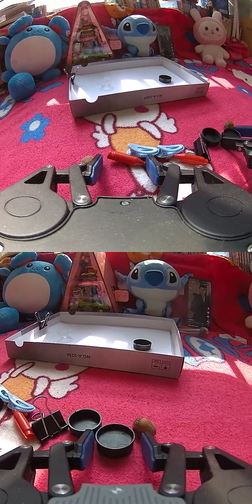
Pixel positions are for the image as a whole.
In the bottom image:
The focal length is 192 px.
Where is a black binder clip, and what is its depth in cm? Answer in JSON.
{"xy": [49, 423], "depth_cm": 17.6}
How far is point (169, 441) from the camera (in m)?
0.176
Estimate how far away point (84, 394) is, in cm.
23.7
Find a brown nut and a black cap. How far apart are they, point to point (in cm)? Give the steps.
Brown nut: pixel (144, 426), depth ≈ 17.4 cm
Black cap: pixel (115, 439), depth ≈ 16.3 cm
Difference across the image ≈ 2.9 cm
Depth difference = 17.4 - 16.3 = 1.1 cm
Distance = √(difference across the image² + depth difference²) = √(2.9² + 1.1²) = 3.1 cm
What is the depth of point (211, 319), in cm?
50.7
